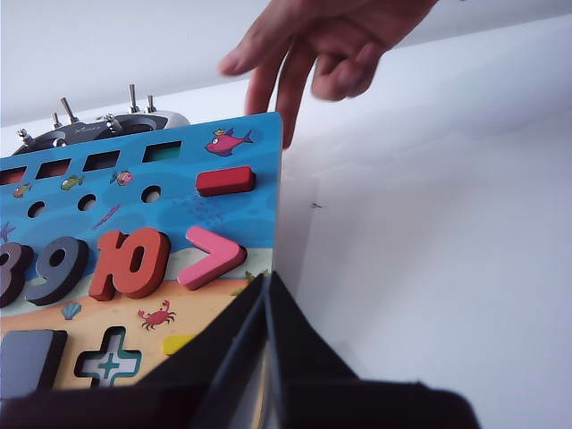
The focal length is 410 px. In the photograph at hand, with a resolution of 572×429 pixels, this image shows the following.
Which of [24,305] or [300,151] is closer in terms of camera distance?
[24,305]

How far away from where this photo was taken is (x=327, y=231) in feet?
0.862

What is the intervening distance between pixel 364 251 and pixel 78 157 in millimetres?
205

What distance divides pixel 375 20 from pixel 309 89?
8.84 inches

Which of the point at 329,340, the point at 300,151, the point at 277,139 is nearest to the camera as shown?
the point at 329,340

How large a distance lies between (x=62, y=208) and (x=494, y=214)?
0.267m

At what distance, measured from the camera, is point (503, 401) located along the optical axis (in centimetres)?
16.3

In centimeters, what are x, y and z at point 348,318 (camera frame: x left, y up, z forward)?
(-2.9, -5.4, 20.8)

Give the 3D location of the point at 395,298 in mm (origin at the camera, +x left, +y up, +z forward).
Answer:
(-54, -45, 211)

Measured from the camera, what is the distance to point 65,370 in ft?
0.654

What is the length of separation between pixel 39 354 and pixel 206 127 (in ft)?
0.515

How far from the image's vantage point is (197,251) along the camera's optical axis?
0.215m

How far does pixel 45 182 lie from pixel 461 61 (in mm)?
393

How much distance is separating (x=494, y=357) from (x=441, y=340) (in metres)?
0.022

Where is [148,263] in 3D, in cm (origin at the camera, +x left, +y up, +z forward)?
(7.3, -2.6, 21.0)

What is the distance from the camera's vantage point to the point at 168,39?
1.801 ft

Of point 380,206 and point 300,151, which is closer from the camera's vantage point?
point 380,206

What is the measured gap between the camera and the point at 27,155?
0.983ft

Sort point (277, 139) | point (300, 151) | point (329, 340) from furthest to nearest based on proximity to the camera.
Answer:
point (300, 151) → point (277, 139) → point (329, 340)

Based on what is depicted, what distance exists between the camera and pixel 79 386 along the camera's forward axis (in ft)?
0.636

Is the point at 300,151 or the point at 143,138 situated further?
the point at 300,151

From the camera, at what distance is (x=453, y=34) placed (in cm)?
49.6

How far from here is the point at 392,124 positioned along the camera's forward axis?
0.350m
